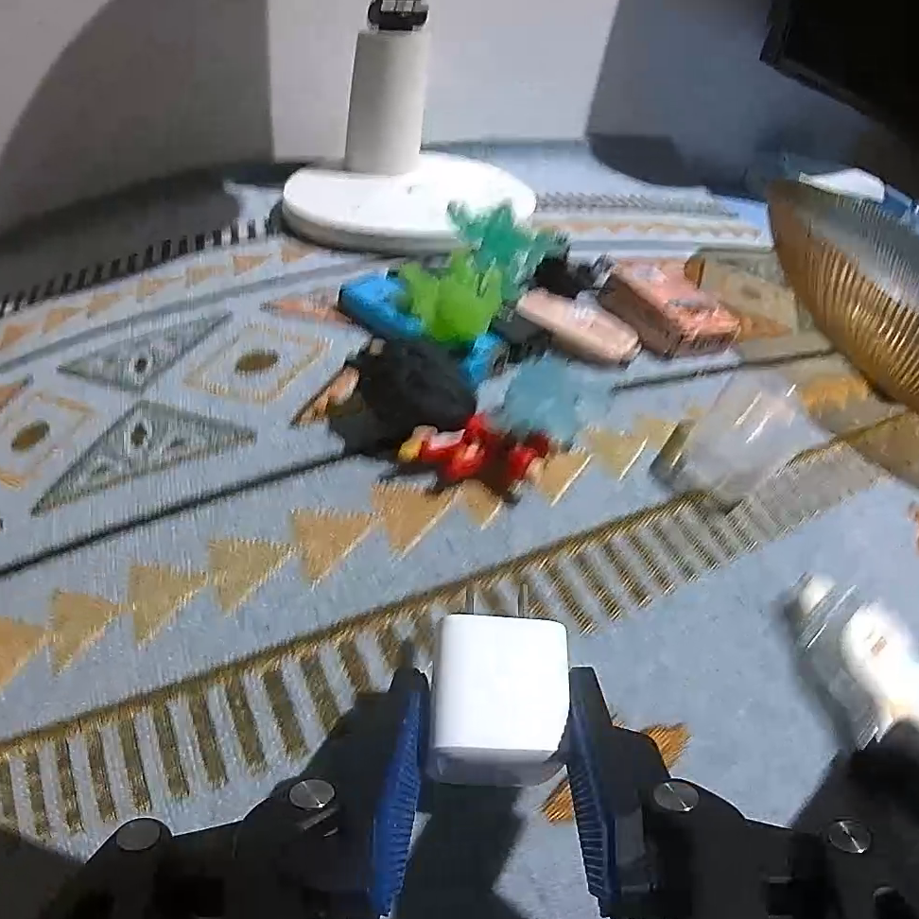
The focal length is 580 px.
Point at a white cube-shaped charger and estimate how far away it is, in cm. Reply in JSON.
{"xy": [497, 700], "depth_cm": 10.6}
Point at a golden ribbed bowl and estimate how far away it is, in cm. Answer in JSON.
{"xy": [904, 331], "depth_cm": 21.1}
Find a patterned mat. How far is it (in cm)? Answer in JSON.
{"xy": [119, 586], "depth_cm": 14.5}
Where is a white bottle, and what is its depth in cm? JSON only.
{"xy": [875, 681], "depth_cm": 14.3}
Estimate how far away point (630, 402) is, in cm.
22.9
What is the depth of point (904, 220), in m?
0.500
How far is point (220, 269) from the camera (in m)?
0.256
